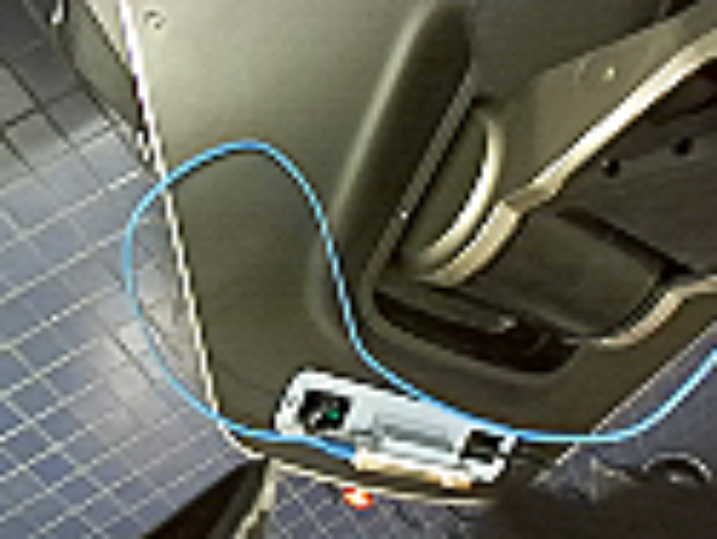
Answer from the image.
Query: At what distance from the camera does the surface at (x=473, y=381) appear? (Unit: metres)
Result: 0.421 metres
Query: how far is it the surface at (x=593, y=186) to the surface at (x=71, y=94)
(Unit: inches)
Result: 21.6 inches
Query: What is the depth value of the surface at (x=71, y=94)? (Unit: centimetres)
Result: 55.7 centimetres
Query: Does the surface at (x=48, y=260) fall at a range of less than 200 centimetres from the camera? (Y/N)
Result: Y
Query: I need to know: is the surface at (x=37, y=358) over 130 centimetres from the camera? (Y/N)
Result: N
